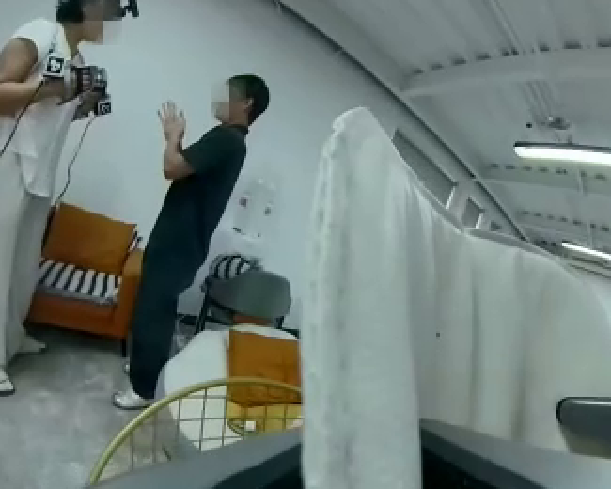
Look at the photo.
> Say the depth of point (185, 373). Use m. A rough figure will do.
1.13 meters.
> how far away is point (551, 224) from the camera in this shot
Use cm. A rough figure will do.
374 centimeters.
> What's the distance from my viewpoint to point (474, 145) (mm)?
3196 millimeters.
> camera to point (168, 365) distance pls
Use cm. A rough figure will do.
113 centimeters.
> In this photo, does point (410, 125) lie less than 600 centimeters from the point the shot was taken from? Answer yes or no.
Yes.
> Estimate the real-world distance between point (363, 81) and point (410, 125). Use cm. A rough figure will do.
77 centimeters.
